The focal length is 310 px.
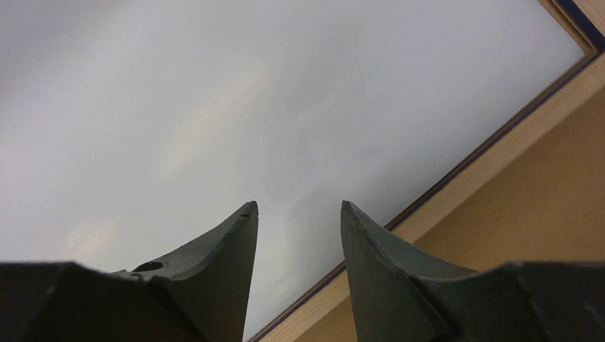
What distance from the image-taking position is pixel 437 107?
200mm

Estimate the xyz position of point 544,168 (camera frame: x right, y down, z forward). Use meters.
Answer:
(0.169, -0.003, 0.211)

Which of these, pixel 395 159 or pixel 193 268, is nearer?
pixel 193 268

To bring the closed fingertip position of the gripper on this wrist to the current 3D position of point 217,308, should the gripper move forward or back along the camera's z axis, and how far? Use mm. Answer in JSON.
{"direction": "back", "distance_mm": 73}

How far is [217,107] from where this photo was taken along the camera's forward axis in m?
0.21

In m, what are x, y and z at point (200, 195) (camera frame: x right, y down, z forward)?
(-0.071, 0.017, 0.219)

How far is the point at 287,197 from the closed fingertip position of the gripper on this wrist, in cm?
6.6

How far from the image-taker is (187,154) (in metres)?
0.22

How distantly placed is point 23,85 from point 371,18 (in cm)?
24.8

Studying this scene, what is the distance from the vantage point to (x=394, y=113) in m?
0.20

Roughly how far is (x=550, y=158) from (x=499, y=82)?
69mm

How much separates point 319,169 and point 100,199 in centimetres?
16.2

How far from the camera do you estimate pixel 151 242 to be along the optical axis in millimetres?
223

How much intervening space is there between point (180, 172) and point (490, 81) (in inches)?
8.47

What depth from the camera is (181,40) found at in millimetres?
207

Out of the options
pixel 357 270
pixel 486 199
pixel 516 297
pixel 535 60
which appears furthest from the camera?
pixel 486 199

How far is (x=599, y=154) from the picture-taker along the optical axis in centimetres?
20.9

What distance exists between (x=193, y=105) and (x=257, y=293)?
14.1cm

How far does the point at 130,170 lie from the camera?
0.723 ft

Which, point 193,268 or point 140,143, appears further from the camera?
point 140,143

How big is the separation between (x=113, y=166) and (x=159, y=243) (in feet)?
0.21

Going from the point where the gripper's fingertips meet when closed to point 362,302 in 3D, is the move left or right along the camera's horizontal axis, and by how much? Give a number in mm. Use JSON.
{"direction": "right", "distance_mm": 20}

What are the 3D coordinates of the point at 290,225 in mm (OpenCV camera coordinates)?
(-7, 37, 216)

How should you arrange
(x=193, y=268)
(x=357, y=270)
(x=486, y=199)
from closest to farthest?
(x=193, y=268), (x=357, y=270), (x=486, y=199)

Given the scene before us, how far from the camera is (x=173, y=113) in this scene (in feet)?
0.70

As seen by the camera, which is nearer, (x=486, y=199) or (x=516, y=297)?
(x=516, y=297)

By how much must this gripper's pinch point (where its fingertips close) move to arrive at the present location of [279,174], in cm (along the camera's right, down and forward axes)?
(-1.4, -1.5, 6.5)
